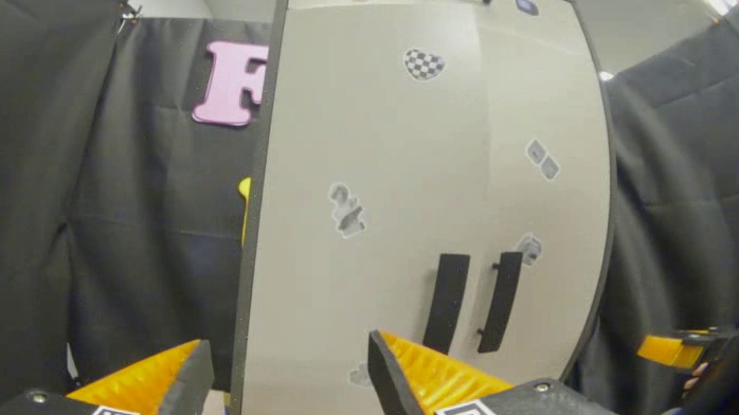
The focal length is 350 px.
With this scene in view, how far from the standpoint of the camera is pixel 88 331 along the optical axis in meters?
0.77

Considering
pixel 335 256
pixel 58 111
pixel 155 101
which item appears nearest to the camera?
pixel 335 256

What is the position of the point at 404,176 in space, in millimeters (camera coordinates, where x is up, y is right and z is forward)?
(40, 42, 390)

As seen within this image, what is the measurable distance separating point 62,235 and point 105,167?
29.8cm

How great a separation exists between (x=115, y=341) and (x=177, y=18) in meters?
1.37

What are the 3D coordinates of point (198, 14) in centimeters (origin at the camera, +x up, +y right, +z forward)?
(194.9, -142.0, 224.3)

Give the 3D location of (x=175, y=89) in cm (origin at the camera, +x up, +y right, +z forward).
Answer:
(44.7, -63.6, 92.6)

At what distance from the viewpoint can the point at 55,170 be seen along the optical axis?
67.1 centimetres

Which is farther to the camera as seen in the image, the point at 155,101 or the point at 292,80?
the point at 155,101

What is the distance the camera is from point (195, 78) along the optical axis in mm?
950

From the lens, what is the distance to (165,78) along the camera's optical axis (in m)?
0.92

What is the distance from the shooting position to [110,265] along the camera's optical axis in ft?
2.69

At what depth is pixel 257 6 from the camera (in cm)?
255.2

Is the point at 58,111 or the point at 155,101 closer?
the point at 58,111

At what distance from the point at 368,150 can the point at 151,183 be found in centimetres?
83.2

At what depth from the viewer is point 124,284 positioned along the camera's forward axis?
83.2 centimetres

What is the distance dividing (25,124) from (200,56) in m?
0.66

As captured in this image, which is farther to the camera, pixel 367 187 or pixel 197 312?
pixel 197 312

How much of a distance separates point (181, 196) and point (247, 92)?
1.469ft

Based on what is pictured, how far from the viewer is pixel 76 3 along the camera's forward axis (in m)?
0.58

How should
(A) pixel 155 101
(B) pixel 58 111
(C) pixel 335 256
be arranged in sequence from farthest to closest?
(A) pixel 155 101, (B) pixel 58 111, (C) pixel 335 256

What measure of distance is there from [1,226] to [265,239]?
30.54 inches

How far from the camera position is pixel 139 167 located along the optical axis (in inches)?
34.40
